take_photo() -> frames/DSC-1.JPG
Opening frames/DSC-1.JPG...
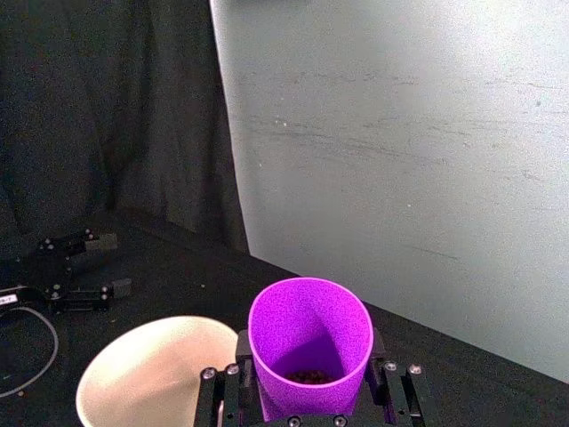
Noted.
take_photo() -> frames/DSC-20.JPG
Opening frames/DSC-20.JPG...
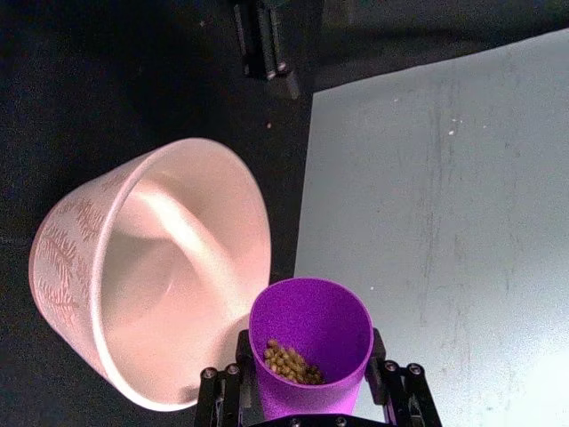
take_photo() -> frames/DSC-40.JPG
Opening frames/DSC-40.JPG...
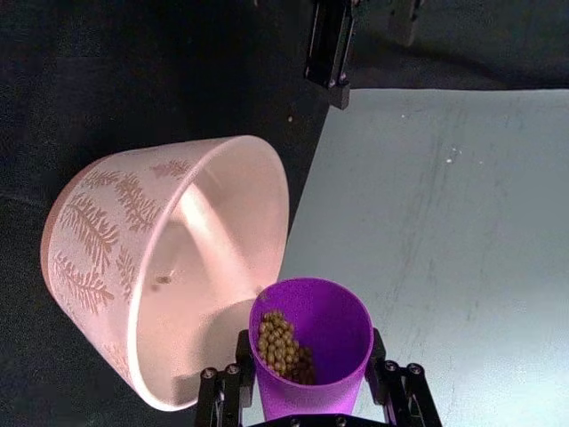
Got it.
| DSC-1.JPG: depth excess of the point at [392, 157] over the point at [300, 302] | 545 mm. |
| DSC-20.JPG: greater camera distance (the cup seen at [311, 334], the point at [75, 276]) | The cup seen at [311, 334]. |
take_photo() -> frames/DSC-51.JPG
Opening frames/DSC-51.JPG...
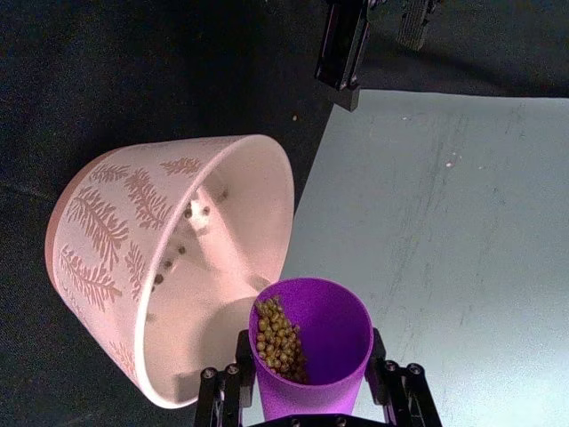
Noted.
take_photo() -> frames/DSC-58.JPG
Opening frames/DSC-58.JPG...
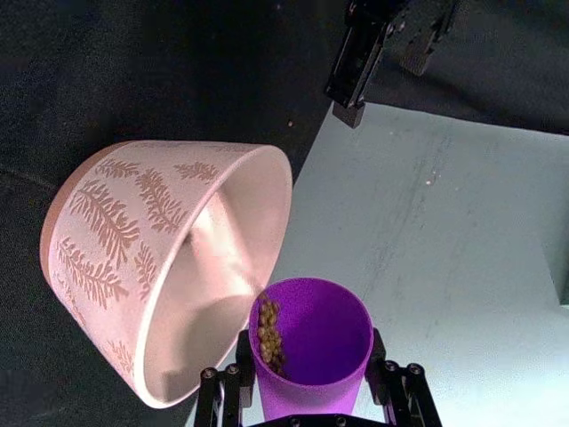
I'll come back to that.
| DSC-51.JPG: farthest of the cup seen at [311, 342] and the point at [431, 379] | The point at [431, 379]. |
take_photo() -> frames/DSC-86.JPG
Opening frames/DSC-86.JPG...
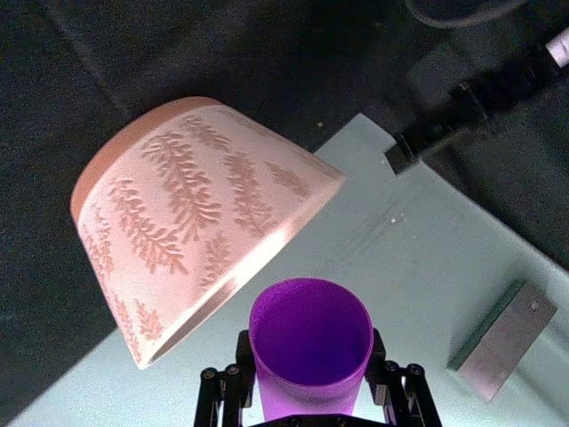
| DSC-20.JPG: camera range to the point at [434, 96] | 737 mm. |
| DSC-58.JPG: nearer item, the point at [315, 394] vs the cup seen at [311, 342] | The point at [315, 394]. |
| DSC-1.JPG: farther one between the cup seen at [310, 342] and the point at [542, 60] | The point at [542, 60]. |
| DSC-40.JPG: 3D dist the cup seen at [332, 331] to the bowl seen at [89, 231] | 115 mm. |
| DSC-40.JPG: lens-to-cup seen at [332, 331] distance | 166 mm. |
